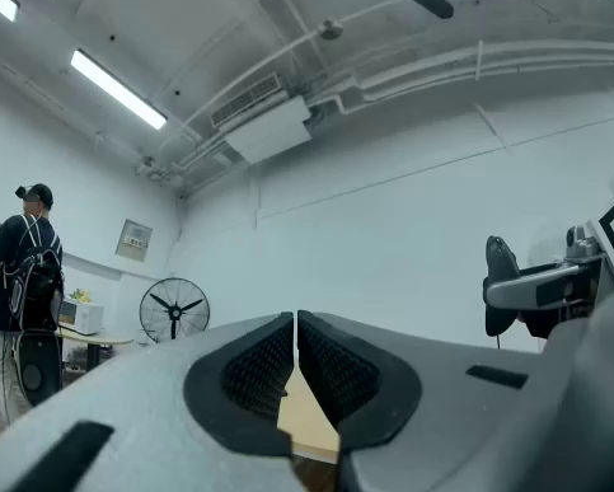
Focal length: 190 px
**Question:** Tell me how far into the scene the floor fan at x=173, y=313 sits, measured from the camera.
[A] 1.04 meters
[B] 1.73 meters
**Answer:** [B]

**Question:** Pixel x=235, y=145 is less than 0.74 meters from camera, true?
[A] No
[B] Yes
**Answer:** [A]

**Question:** does the camera sit more than 0.9 meters from pixel x=440, y=284
[A] Yes
[B] No
**Answer:** [A]

**Question:** Of the two, pixel x=249, y=253 and pixel x=170, y=192, which one is farther back?
[A] pixel x=249, y=253
[B] pixel x=170, y=192
**Answer:** [B]

